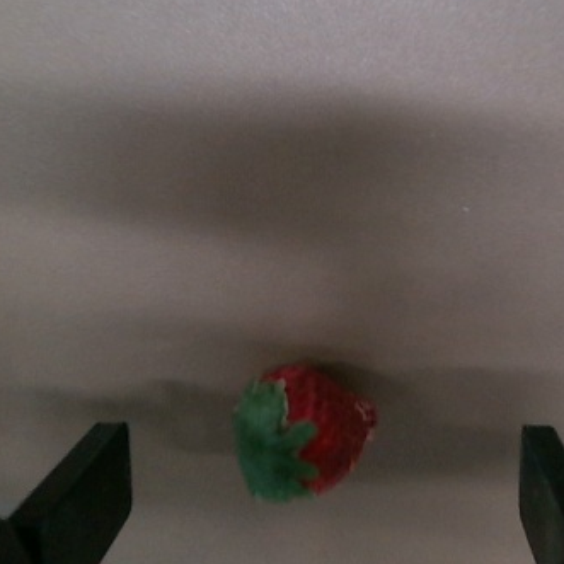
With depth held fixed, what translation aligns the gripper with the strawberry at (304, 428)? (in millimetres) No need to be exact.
Left: 5mm, up: 8mm
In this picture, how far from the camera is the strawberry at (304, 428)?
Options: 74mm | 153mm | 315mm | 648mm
153mm
